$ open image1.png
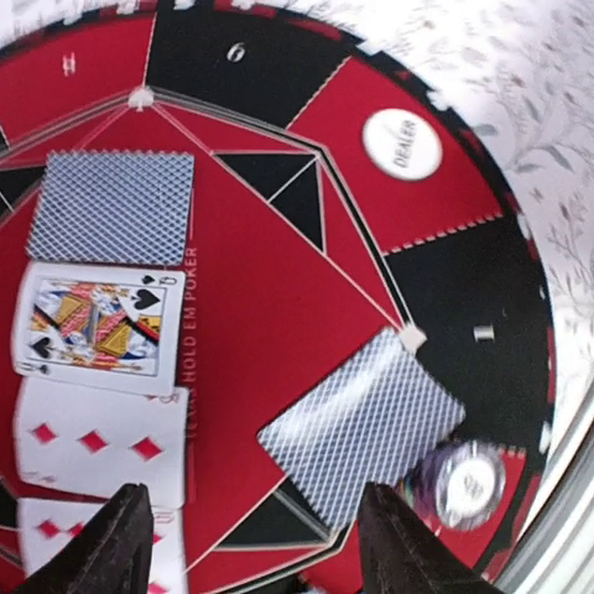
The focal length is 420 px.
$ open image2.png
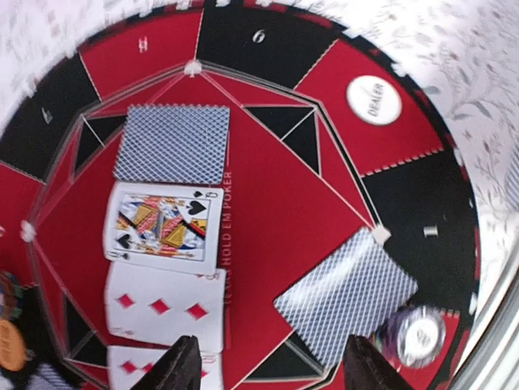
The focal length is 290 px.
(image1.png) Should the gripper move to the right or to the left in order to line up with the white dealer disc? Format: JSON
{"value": "right"}
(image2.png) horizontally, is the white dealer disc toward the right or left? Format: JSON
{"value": "right"}
